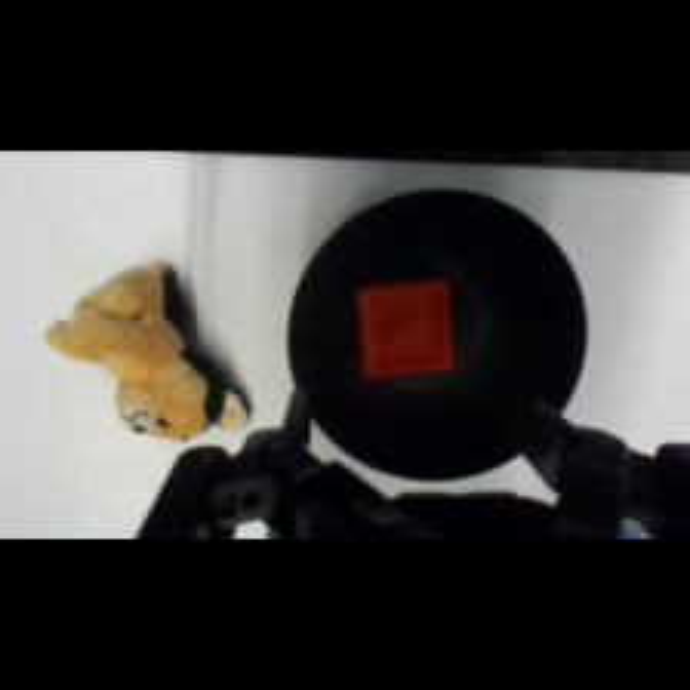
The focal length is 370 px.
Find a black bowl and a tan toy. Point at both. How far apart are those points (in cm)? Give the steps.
Black bowl: pixel (515, 300), depth ≈ 25.2 cm
Tan toy: pixel (133, 328), depth ≈ 22.9 cm
Difference across the image ≈ 24.6 cm
Depth difference = 25.2 − 22.9 = 2.3 cm
Total distance = √(difference across the image² + depth difference²) = √(24.6² + 2.3²) = 24.7 cm
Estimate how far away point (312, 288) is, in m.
0.22
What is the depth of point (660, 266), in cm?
26.6
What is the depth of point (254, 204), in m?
0.27
